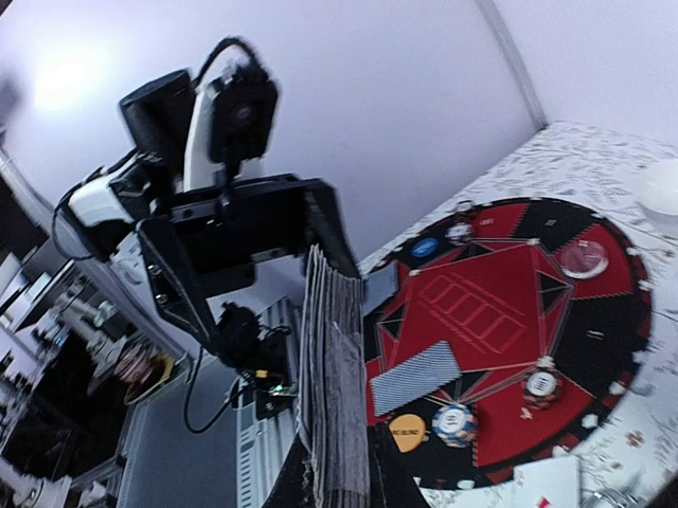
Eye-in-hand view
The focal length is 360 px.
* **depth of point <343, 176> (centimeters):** 72
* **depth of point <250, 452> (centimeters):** 48
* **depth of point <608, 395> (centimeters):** 26
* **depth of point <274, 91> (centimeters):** 17
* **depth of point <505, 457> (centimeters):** 28
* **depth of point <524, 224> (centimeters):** 51
